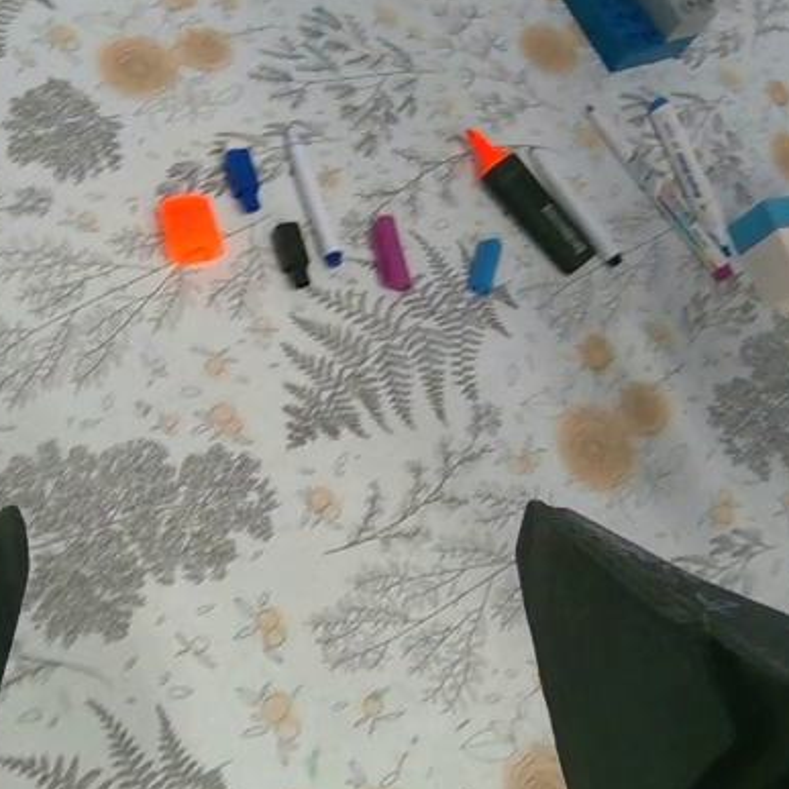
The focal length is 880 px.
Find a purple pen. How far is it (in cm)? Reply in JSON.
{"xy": [390, 253], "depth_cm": 45.4}
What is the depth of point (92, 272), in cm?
41.9
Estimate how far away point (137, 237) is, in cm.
43.1
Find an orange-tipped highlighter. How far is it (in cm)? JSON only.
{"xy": [535, 208], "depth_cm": 48.3}
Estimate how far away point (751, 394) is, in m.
0.49
